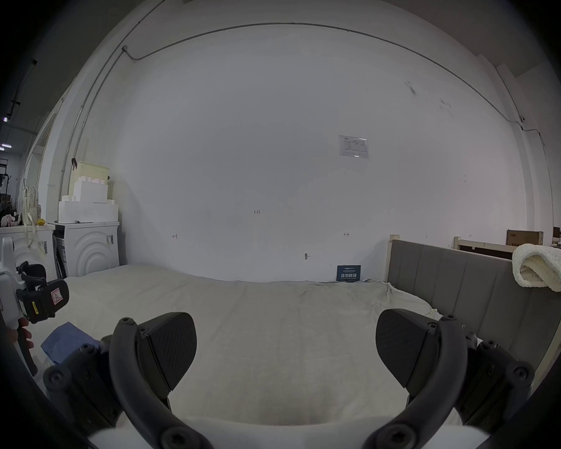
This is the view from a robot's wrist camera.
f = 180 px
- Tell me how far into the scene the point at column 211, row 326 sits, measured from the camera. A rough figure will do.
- Depth: 56 cm.
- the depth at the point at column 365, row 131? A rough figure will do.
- Approximately 113 cm.
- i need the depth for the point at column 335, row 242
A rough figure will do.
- Looks like 116 cm.
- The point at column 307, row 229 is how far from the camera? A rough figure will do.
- About 117 cm.
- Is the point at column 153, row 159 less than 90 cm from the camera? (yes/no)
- No.
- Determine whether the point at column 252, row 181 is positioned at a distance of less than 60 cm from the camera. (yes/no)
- No.
